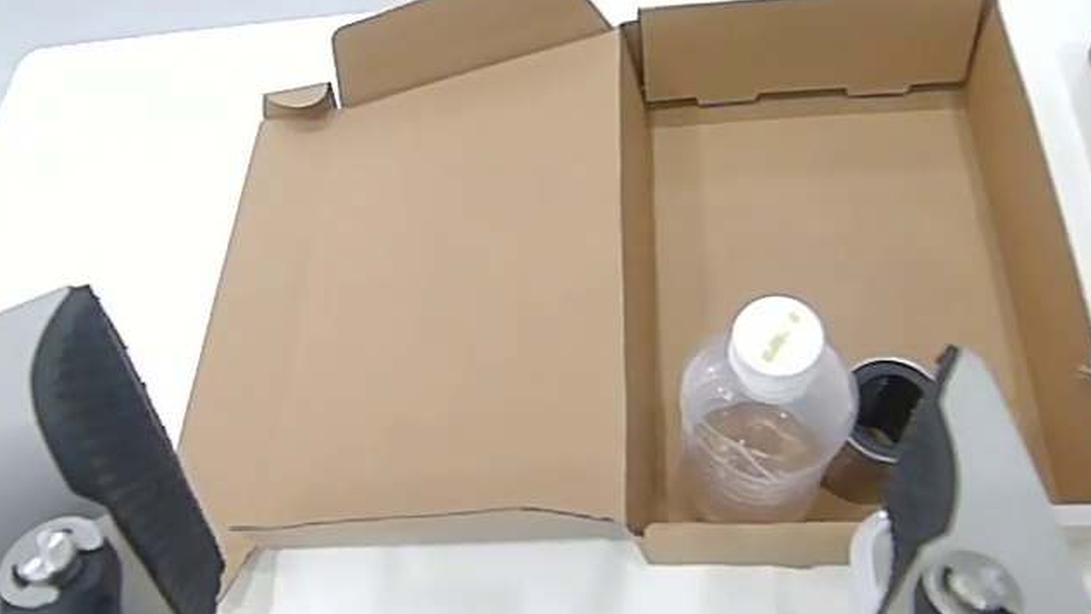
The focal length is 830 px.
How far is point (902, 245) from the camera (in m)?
0.480
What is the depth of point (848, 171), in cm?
50.7
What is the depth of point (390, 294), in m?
0.485
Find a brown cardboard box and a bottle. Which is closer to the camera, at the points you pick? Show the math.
Brown cardboard box: at (486, 249), depth ≈ 47.0 cm
Bottle: at (771, 400), depth ≈ 28.3 cm
Comparison: 28.3 < 47.0
Closer: bottle
